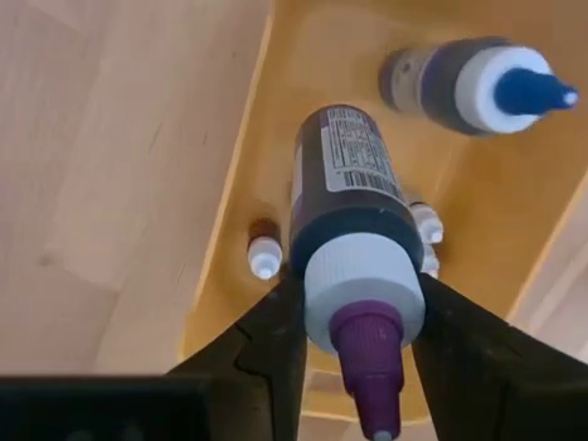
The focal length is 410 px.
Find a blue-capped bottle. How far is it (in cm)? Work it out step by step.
Pixel: (480, 83)
Edges: (474, 38), (481, 133)
Apparent size = √((481 − 474)² + (133 − 38)²) = 95 px
True size ≈ 3.4 cm
Depth = focal length × true size / apparent size = 410 × 3.4 / 95 = 14.7 cm
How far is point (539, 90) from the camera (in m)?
0.123
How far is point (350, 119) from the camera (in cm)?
14.3
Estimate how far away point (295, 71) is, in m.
0.211
